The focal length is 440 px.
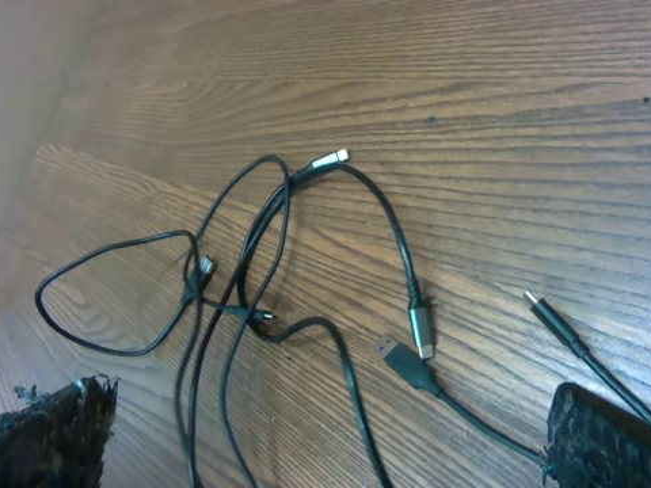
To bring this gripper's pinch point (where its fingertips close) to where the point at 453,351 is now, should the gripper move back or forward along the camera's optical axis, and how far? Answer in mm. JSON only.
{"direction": "forward", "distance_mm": 139}

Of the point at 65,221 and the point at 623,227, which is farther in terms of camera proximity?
the point at 65,221

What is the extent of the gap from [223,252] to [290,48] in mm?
203

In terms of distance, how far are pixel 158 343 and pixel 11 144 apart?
0.643m

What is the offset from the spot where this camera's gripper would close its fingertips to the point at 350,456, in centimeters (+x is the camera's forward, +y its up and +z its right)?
(15.8, -8.8, 1.2)

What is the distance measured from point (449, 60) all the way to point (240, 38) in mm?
276

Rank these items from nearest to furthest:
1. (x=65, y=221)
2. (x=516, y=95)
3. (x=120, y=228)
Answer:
(x=516, y=95)
(x=120, y=228)
(x=65, y=221)

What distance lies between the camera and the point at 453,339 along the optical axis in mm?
236

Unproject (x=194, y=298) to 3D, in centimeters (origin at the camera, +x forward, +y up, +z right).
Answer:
(38.6, -4.8, -11.4)

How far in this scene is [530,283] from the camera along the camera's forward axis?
0.720 ft

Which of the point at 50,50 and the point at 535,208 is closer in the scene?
the point at 535,208

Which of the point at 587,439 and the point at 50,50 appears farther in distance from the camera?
the point at 50,50

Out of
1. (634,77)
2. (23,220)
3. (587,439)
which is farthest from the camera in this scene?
(23,220)

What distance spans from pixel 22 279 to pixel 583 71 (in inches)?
29.74

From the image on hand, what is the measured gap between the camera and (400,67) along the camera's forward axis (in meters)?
0.319

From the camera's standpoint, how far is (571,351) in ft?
0.656

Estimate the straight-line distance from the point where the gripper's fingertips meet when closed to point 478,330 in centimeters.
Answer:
15.6

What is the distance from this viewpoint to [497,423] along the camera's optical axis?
21.0cm

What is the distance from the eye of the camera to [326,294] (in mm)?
299

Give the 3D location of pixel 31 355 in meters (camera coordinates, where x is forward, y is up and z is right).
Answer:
(0.567, -0.142, -0.374)

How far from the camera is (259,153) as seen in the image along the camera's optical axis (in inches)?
15.55

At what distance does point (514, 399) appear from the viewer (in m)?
0.209

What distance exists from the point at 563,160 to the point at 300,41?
0.276 metres

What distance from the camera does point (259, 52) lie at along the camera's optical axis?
44.7 cm

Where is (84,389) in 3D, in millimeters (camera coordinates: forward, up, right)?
(89, -29, -48)

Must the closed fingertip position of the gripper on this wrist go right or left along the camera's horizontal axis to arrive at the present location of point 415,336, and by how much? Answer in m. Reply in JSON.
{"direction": "right", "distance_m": 0.047}

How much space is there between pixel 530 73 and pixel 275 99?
0.742ft
